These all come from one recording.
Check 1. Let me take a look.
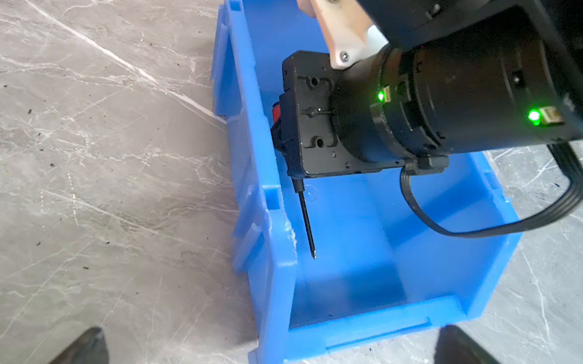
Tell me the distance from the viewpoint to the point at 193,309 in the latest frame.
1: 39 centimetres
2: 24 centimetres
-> 2
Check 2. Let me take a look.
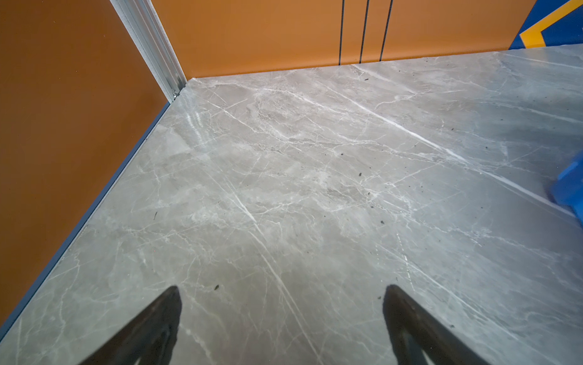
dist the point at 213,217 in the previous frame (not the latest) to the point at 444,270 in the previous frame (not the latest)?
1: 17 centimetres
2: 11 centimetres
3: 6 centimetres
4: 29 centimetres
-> 1
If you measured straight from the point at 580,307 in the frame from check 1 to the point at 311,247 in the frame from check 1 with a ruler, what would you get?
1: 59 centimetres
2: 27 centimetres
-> 2
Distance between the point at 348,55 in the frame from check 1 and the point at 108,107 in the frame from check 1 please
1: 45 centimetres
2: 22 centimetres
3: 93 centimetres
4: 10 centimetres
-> 2
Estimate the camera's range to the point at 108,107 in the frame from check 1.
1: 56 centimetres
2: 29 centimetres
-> 2
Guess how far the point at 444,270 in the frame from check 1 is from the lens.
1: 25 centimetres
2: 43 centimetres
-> 1
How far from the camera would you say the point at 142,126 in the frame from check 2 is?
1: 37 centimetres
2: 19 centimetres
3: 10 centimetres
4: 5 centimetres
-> 1
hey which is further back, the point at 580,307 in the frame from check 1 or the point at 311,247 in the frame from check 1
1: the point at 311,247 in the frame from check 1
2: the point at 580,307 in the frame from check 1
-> 2
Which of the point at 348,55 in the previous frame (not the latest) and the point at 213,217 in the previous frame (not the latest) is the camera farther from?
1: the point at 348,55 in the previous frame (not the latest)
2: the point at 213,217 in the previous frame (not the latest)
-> 2
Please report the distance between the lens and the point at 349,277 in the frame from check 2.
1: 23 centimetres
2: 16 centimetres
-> 2
